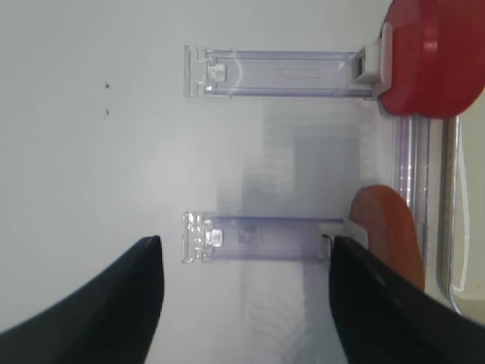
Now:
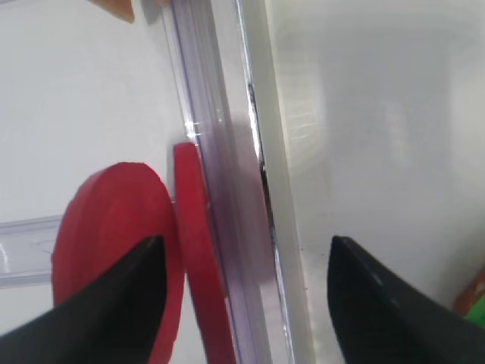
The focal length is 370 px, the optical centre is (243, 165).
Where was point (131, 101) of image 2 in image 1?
out of view
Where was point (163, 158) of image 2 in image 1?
[380, 25]
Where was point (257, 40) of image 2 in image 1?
out of view
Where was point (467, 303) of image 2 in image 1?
out of view
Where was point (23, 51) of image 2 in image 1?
out of view
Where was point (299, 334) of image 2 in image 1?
[444, 149]
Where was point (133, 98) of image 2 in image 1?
out of view
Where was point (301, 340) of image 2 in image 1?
[445, 154]
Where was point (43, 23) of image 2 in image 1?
out of view
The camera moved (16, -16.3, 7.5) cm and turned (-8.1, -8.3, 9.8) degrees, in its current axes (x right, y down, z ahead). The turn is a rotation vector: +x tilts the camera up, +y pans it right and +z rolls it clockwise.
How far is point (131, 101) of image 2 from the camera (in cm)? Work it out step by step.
Match in image 1: out of view, so can't triangulate
Depth by eye ~ 17.5 cm
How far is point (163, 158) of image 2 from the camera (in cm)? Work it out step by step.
Match in image 1: (380, 25)
Lens distortion: small
Corrected for the turn = (380, 25) rotated by (8.1, 8.3, -9.8) degrees = (423, -81)
Parallax in x = 423 - 163 = 260 px
Pixels from centre = 423 - 243 = 180 px
Depth = (focal length * move right - pixels from centre * move ahead) / parallax = (370 * 16 - 180 * 7.5) / 260 = (5920 - 1350) / 260 = 4570 / 260 = 17.6 cm
